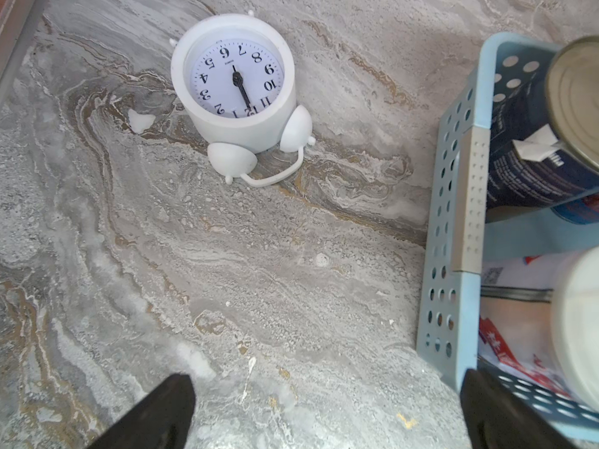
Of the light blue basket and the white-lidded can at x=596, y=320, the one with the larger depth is the light blue basket.
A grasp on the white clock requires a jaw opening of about 77 mm.
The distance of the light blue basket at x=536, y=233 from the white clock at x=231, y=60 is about 281 mm.
